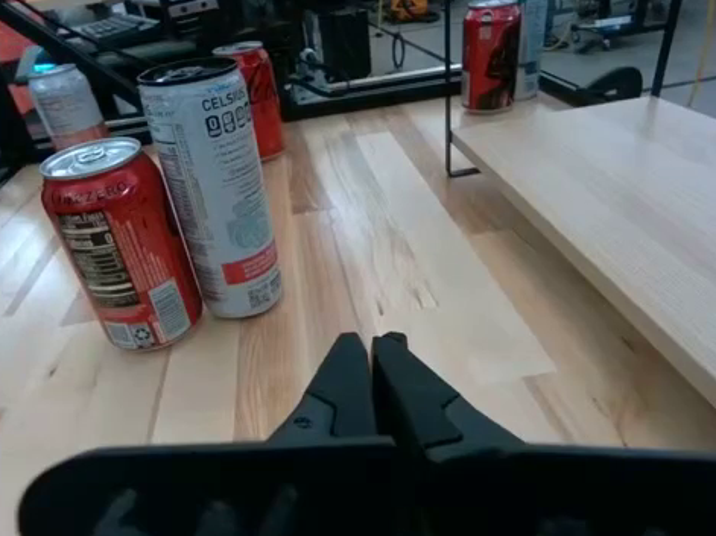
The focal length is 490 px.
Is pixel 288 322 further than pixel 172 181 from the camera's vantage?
Yes

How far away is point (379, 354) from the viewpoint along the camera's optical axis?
93 mm

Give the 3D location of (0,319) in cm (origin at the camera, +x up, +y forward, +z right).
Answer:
(-3.9, 35.2, -27.0)

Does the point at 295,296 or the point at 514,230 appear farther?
the point at 514,230

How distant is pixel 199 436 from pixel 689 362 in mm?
227

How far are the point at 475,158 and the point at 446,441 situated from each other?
0.381 meters

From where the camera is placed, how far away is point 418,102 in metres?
0.718

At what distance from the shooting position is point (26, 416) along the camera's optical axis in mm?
269

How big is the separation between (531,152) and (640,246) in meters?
0.148

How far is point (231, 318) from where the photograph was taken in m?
0.326

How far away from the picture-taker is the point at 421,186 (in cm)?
47.7

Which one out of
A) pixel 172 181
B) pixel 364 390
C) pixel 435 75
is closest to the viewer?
pixel 364 390

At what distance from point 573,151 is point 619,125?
0.070 meters

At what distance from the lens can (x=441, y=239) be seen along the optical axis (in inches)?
15.48

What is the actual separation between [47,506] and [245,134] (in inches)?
10.34

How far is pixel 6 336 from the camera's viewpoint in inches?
13.18

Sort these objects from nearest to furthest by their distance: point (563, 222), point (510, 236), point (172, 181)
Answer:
point (172, 181) → point (563, 222) → point (510, 236)

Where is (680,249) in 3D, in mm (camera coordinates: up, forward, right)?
(10, 274, 172)

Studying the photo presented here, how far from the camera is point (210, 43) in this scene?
513 millimetres

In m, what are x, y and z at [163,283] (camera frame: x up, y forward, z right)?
(-0.009, 0.290, -0.117)

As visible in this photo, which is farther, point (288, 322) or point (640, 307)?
point (288, 322)

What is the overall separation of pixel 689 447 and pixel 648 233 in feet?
0.394

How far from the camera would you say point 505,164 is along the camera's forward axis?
38.8 cm
